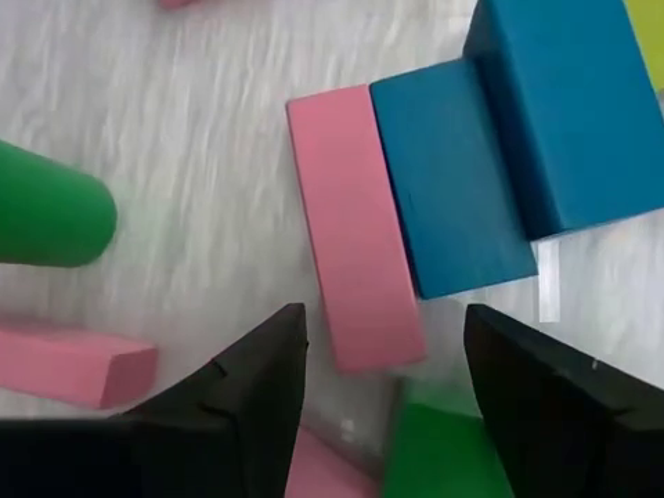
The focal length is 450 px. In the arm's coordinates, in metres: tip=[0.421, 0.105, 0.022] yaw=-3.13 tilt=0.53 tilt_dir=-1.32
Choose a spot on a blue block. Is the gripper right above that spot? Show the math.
Blue block: pixel (451, 180)
Spot straight below the gripper: (384, 326)
Gap right in the image ≈ 0.017 m
Gap up in the image ≈ 0.037 m
Image right, in the arm's axes = (cos(yaw), sin(yaw)) = (cos(-3.13), sin(-3.13)) = (-1.000, -0.012)
Image up, in the arm's axes = (-sin(yaw), cos(yaw)) = (0.012, -1.000)
Move = gap right * image right + gap up * image up = 0.017 * (-1.000, -0.012) + 0.037 * (0.012, -1.000) = (-0.017, -0.037) m
Target = tip + move = (0.421, 0.105) + (-0.017, -0.037) = (0.404, 0.068) m
Length of the move = sqrt((-0.017)^2 + (-0.037)^2) = 0.041 m
Lined up (within 0.02 m)? 0.041 >= 0.02, so no
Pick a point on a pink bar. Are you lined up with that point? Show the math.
Pink bar: pixel (352, 227)
Spot straight below the gripper: (384, 326)
Gap right in the image ≈ -0.008 m
Gap up in the image ≈ 0.026 m
Image right, in the arm's axes = (cos(yaw), sin(yaw)) = (cos(-3.13), sin(-3.13)) = (-1.000, -0.012)
Image up, in the arm's axes = (-sin(yaw), cos(yaw)) = (0.012, -1.000)
Move = gap right * image right + gap up * image up = -0.008 * (-1.000, -0.012) + 0.026 * (0.012, -1.000) = (0.008, -0.026) m
Target = tip + move = (0.421, 0.105) + (0.008, -0.026) = (0.429, 0.079) m
Length of the move = sqrt(0.008^2 + (-0.026)^2) = 0.027 m
Lined up (within 0.02 m)? 0.027 >= 0.02, so no
